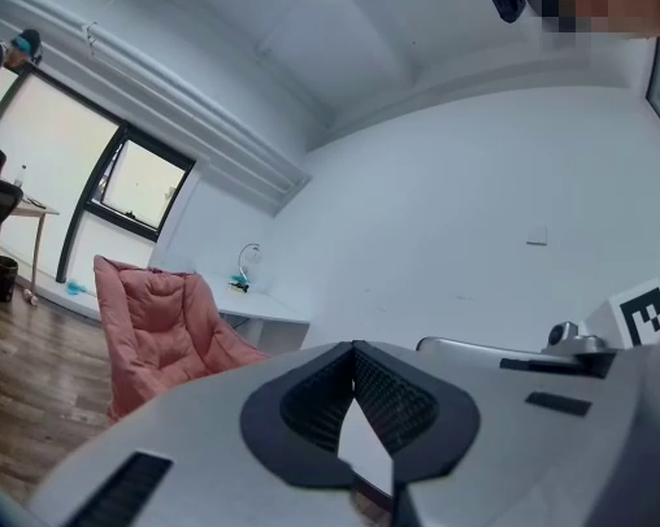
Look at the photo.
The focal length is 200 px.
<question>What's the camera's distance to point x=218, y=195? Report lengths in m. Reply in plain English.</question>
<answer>Close to 1.81 metres.</answer>
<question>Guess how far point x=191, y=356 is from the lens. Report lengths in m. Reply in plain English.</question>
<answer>Point x=191, y=356 sits about 0.74 metres away.</answer>
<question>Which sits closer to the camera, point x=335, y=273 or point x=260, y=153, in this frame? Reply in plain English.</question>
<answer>Point x=335, y=273 is nearer the lens.</answer>
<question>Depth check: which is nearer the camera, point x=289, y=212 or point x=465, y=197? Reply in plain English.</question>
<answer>Point x=465, y=197 is closer to the camera.</answer>
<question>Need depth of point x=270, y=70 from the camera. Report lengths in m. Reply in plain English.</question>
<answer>About 1.67 metres.</answer>
